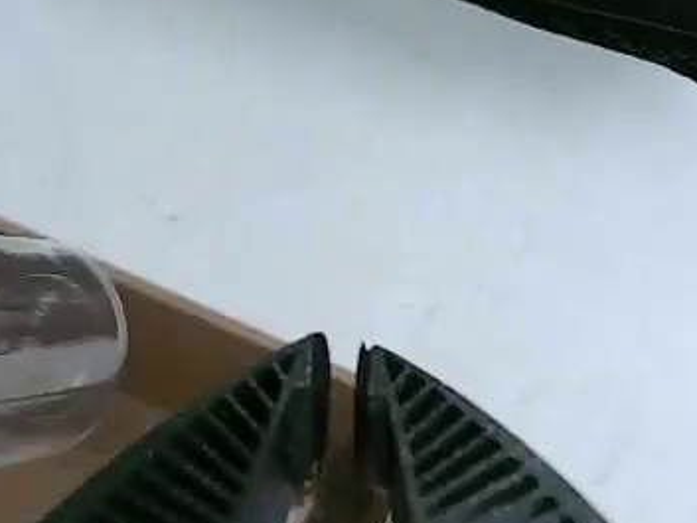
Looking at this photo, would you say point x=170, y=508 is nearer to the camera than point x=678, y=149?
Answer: yep
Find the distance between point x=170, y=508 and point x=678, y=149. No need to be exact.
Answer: ~0.34 meters
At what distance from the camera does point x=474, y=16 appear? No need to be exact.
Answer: ~0.41 meters
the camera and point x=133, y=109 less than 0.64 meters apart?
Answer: yep
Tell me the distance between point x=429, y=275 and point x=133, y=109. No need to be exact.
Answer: ~0.13 meters
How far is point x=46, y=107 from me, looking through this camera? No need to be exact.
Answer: ~0.33 meters
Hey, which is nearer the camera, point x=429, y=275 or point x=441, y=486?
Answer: point x=441, y=486
